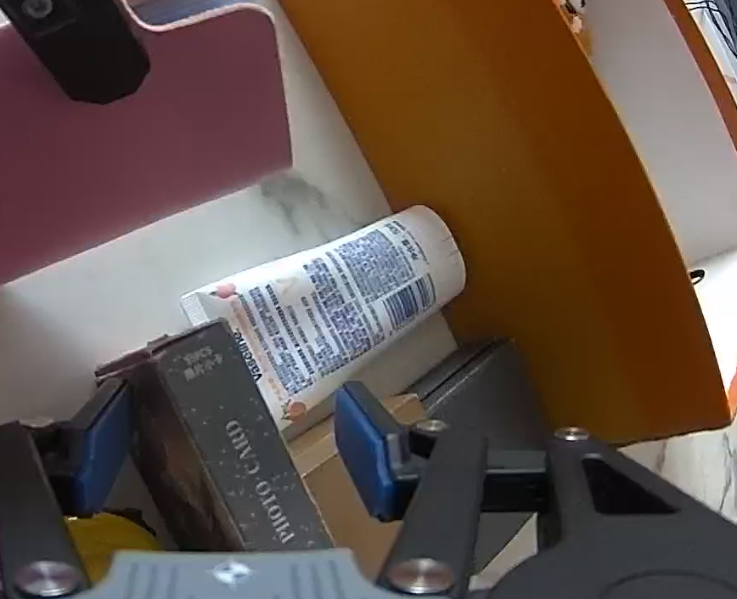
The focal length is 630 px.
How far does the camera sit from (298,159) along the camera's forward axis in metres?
0.237

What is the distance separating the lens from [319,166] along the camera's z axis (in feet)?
0.797

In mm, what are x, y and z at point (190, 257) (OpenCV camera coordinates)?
(-57, -14, 199)

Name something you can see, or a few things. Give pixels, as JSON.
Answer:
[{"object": "pink card holder", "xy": [87, 128]}, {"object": "photo card box", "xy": [238, 468]}]

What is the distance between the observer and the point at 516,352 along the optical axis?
252 mm

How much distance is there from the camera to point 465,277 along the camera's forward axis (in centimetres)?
25.3

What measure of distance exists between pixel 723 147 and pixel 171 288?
35.9 cm

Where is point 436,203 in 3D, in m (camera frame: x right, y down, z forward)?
(0.027, -0.037, 0.249)

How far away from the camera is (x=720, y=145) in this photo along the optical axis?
365 millimetres

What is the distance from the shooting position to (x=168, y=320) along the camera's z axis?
0.622ft

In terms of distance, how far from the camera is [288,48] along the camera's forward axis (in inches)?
9.84

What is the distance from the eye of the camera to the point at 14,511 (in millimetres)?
64

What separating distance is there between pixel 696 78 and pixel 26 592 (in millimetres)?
430
